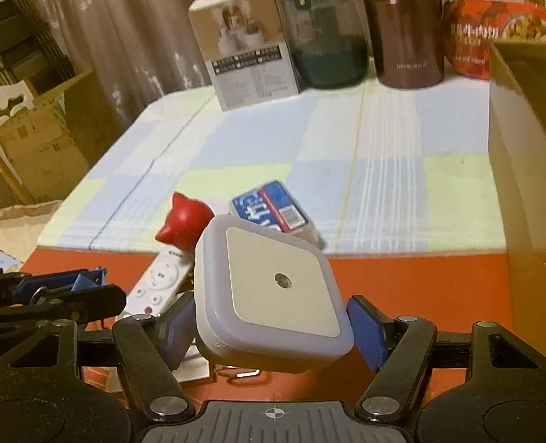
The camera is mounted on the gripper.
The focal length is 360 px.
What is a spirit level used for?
It is used to check whether a surface is level or upright.
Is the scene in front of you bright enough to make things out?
Yes, it is lit well enough to see things clearly.
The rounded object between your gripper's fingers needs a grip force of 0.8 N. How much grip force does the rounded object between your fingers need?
0.8 N
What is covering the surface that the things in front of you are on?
A striped tablecloth
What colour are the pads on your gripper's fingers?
The pads are grey.
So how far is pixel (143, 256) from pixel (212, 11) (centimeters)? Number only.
36.8
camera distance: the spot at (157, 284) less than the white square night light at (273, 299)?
no
